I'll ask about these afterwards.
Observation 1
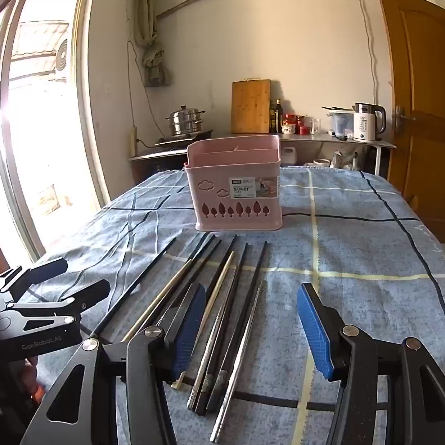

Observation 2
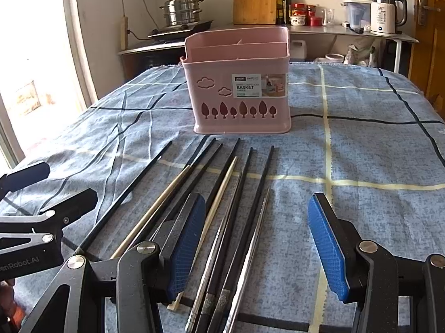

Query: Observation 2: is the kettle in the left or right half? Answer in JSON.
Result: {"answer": "right"}
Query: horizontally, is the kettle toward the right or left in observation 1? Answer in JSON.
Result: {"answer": "right"}
